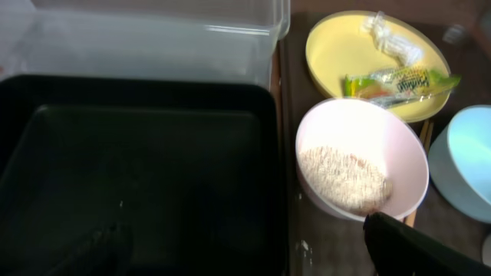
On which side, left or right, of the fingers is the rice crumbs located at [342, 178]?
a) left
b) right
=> b)
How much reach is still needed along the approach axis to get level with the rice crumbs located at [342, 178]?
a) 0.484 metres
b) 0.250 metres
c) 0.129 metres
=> c)
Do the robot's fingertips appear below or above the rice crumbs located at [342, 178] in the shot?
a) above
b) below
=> b)
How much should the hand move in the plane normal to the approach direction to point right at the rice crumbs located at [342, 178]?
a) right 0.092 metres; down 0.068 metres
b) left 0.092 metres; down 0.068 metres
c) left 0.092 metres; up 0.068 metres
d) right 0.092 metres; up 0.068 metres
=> a)
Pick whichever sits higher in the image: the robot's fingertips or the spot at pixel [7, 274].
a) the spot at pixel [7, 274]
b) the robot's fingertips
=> b)
